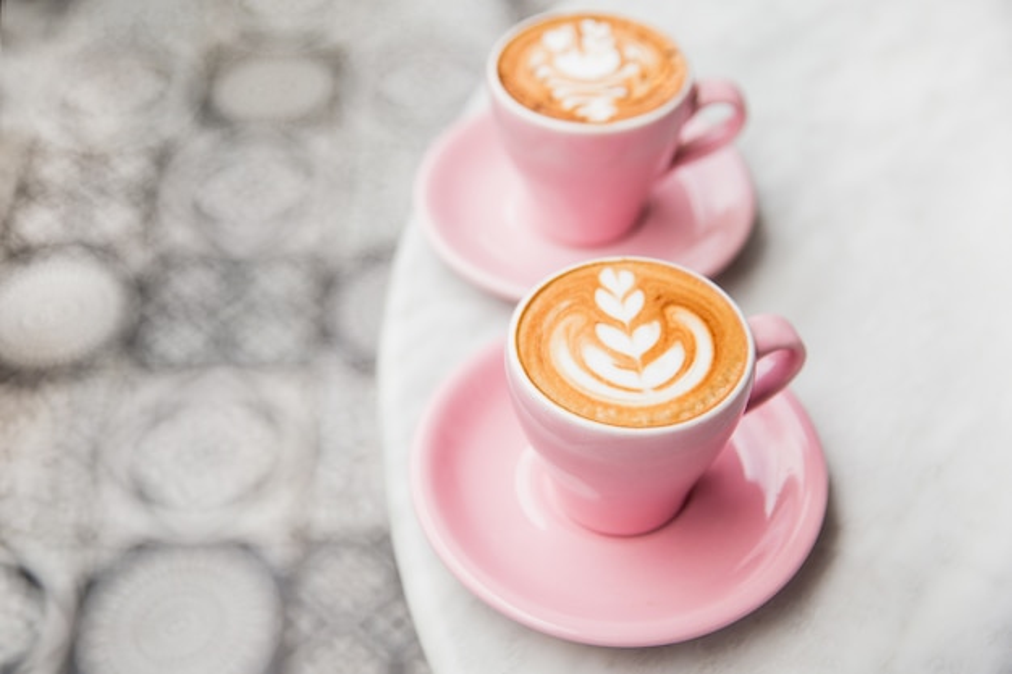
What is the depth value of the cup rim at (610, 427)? I'd estimate 50.5 cm.
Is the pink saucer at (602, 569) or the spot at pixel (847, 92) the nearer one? The pink saucer at (602, 569) sits closer.
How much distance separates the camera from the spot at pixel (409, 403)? The camera is 61.5 cm from the spot at pixel (409, 403).
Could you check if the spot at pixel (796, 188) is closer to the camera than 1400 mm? yes
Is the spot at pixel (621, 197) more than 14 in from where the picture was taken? yes
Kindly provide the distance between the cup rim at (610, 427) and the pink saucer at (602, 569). That's roughly 6.9 cm.
